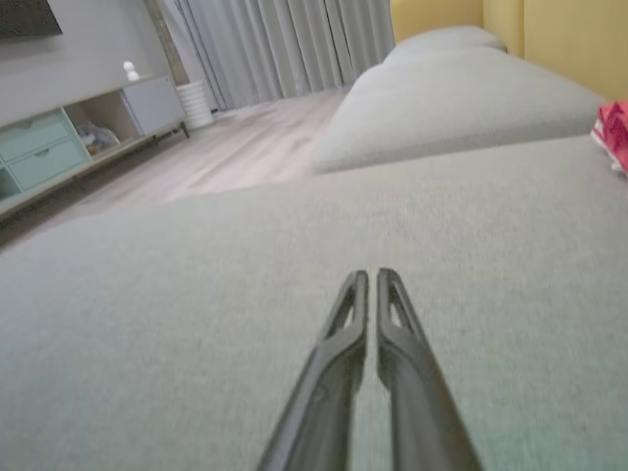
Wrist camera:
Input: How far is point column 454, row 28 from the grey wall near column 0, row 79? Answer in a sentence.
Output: The Euclidean distance from point column 454, row 28 to the grey wall near column 0, row 79 measures 2.65 metres.
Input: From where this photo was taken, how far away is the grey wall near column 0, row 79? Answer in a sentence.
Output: From where the picture was taken, the grey wall near column 0, row 79 is about 2.26 metres away.
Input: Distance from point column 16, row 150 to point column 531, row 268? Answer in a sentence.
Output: The distance of point column 531, row 268 from point column 16, row 150 is about 2.41 metres.
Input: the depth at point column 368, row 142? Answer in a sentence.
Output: From the look of it, point column 368, row 142 is 0.65 metres from the camera.
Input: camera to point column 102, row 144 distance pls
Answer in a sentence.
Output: From where the picture was taken, point column 102, row 144 is about 2.65 metres away.
